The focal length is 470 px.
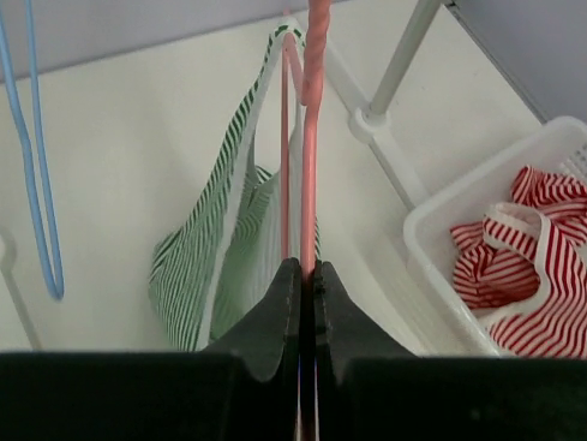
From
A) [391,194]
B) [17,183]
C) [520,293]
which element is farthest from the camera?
[391,194]

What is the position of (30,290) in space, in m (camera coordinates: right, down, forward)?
(-0.283, 0.075, 0.518)

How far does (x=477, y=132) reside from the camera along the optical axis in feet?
2.36

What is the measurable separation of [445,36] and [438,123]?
0.20m

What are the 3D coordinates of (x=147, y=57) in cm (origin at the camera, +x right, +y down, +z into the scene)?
(-21.0, -23.5, 67.7)

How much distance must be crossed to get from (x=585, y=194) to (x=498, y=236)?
133mm

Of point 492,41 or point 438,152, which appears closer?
point 438,152

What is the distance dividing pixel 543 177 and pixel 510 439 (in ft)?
2.31

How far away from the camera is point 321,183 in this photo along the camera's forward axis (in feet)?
2.08

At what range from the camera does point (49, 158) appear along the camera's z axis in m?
0.59

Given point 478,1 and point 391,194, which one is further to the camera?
point 478,1

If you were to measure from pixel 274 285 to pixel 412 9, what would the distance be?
833 mm

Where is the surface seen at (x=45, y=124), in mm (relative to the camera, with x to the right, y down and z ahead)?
(-315, -122, 606)

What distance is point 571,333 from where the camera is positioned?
0.50 metres

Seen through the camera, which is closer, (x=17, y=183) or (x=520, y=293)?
(x=520, y=293)

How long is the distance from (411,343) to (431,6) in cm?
38.0

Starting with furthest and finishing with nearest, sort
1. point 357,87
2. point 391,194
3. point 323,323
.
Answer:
point 357,87
point 391,194
point 323,323

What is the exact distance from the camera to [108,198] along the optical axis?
576mm

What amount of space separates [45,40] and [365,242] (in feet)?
1.58

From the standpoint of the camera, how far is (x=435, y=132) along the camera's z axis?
70.4cm

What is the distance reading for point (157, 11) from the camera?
25.14 inches

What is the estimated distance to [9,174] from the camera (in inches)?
22.43

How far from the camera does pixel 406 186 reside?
632 mm
